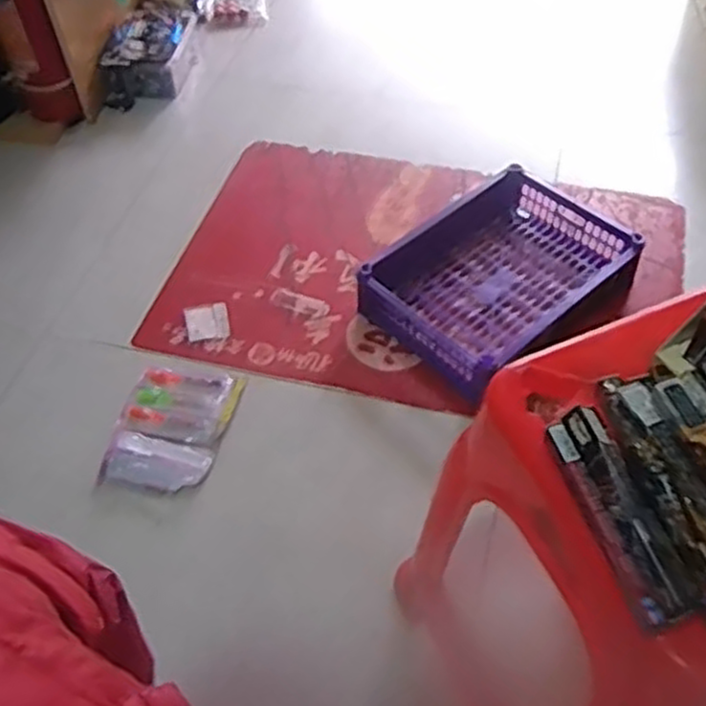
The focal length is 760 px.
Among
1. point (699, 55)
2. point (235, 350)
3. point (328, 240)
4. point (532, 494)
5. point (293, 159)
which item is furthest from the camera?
point (699, 55)

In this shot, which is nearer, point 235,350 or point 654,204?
point 235,350

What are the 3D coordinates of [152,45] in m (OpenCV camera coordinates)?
(-0.481, -0.738, 1.814)

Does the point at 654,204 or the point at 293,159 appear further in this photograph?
the point at 293,159

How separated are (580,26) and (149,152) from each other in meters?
1.234

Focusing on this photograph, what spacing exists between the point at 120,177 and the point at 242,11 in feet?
2.252

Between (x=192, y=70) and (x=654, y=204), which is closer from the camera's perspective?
(x=654, y=204)

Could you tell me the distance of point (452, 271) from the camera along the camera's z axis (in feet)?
4.490

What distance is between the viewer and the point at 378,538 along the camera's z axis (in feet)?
3.517

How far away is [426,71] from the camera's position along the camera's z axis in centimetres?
187.0

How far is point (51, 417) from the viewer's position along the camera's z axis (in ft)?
3.972

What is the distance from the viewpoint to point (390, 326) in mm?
1296

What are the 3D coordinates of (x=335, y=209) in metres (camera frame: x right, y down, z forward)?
(-0.036, -0.287, 1.521)

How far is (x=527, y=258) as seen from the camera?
1.365 metres

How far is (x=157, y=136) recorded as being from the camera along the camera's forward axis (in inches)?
68.86

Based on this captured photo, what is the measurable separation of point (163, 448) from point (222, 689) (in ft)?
1.202

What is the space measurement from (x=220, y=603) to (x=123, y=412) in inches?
13.82

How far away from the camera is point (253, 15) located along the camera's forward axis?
79.90 inches

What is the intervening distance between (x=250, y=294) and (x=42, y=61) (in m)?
0.753

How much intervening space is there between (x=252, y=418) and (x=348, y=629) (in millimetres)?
364

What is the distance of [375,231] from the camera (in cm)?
146.6

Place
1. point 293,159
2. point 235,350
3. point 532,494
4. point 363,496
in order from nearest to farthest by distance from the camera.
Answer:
point 532,494 → point 363,496 → point 235,350 → point 293,159

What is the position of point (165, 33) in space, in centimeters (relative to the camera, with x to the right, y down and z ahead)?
(-45.0, -76.8, 182.0)
